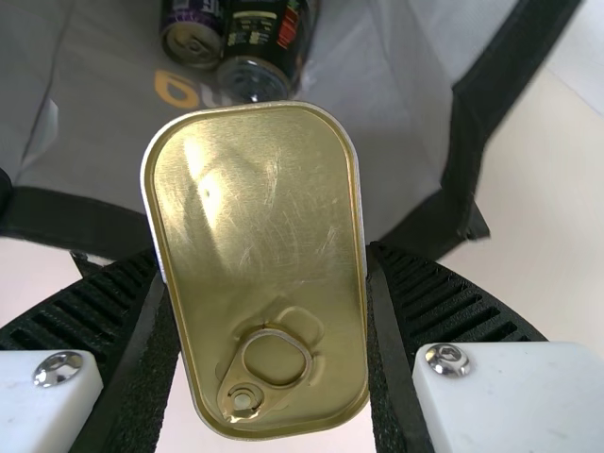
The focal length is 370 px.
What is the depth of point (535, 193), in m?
0.300
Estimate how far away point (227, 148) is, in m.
0.096
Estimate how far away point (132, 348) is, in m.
0.076
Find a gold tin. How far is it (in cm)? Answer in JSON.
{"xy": [250, 186], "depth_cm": 9.8}
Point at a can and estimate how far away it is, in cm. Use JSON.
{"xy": [269, 33], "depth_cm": 28.2}
